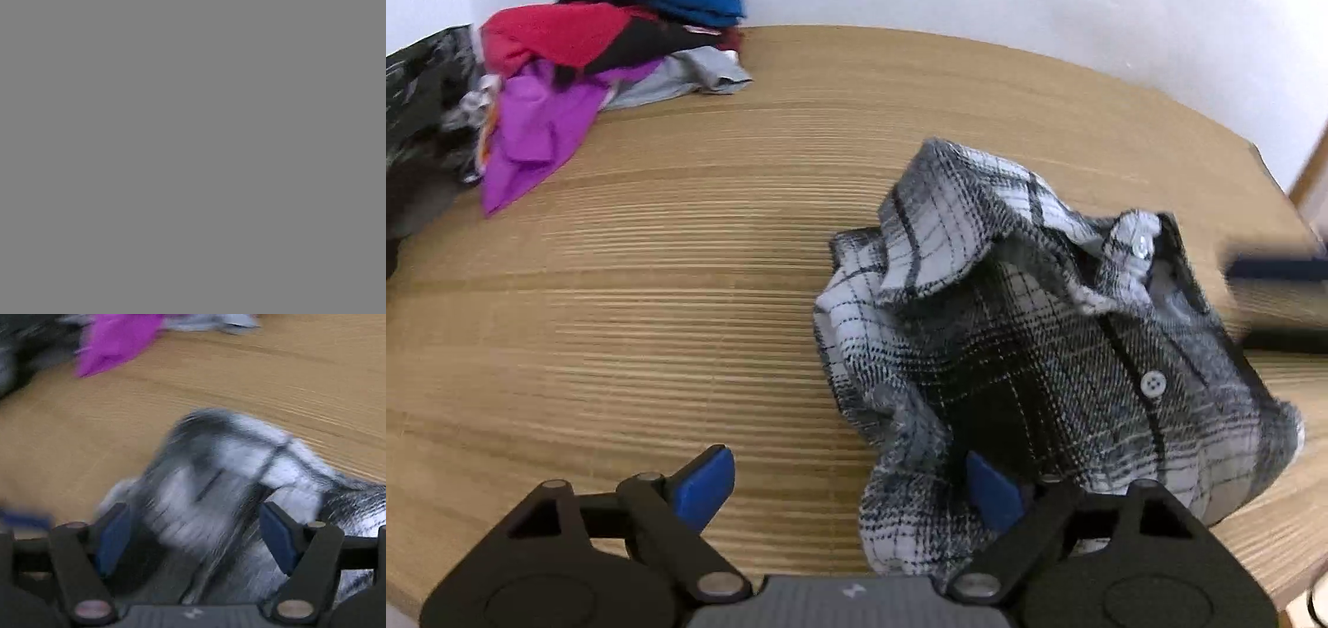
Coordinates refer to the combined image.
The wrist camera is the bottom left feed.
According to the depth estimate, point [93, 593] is 67 mm from the camera.
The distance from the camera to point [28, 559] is 86 mm.
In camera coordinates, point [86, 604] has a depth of 62 mm.
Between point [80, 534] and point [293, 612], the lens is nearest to point [293, 612].
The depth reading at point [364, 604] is 58 mm.
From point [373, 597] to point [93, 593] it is 58 mm.
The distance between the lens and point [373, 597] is 60 mm.
